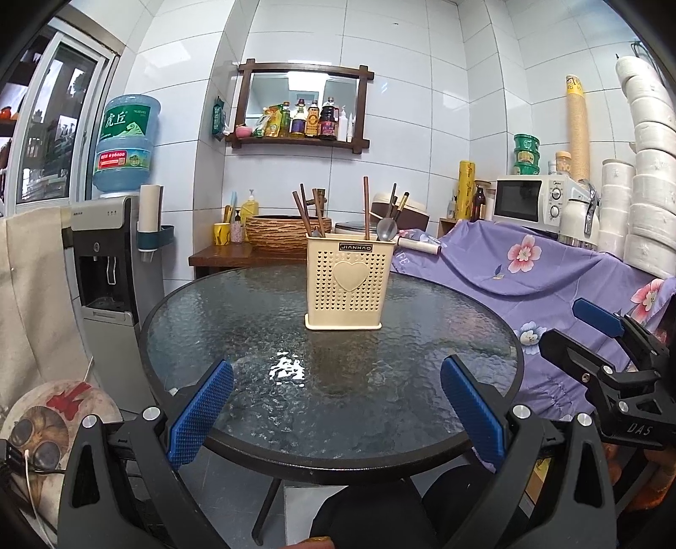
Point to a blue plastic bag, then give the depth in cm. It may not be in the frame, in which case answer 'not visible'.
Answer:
not visible
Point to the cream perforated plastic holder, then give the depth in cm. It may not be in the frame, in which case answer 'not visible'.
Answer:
(x=344, y=287), 42.2 cm
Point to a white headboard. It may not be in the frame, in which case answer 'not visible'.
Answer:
not visible
